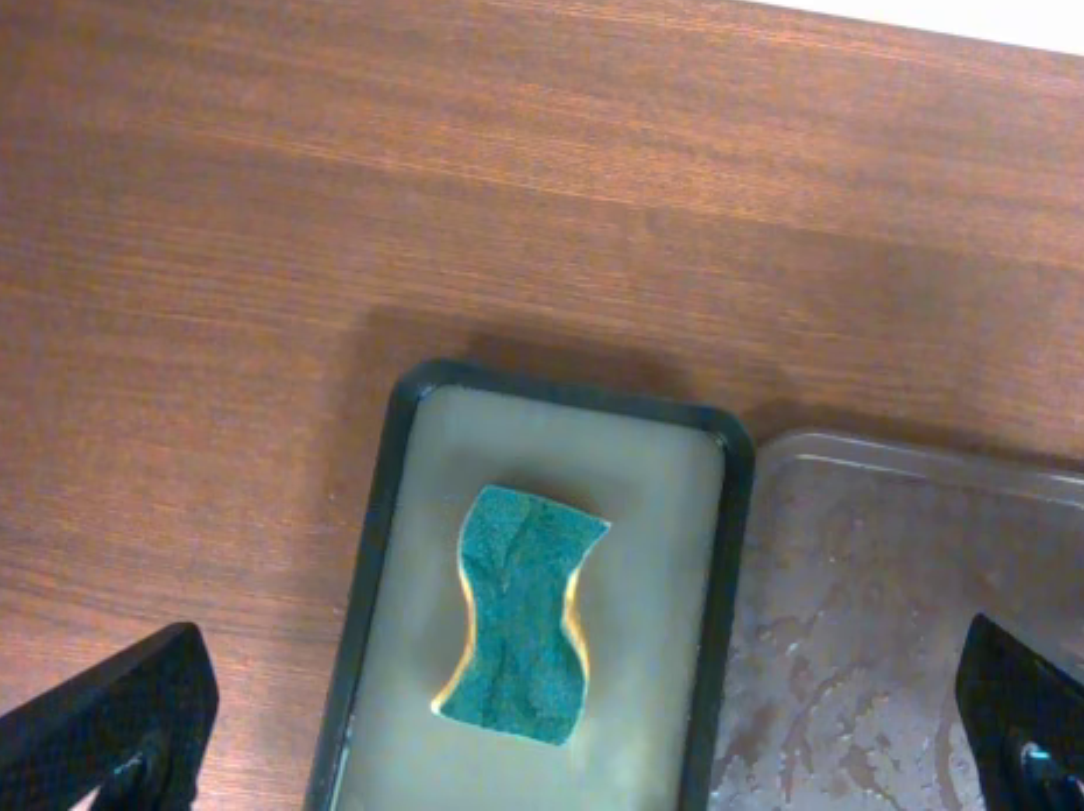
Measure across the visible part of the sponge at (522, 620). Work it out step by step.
True size ≈ 11.6 cm
Opposite edges: (503, 733), (543, 496)
Size in pixels = √((543 − 503)² + (733 − 496)²) = 240 px
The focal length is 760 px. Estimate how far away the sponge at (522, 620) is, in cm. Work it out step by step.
Depth = focal length × true size ÷ size in pixels = 760 × 11.6 ÷ 240 = 36.7 cm
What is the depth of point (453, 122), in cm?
46.1
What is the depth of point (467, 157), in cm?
45.7
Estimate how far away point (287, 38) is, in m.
0.46
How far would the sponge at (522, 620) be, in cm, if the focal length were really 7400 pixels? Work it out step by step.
Depth = focal length × true size ÷ size in pixels = 7400 × 11.6 ÷ 240 = 357.7 cm
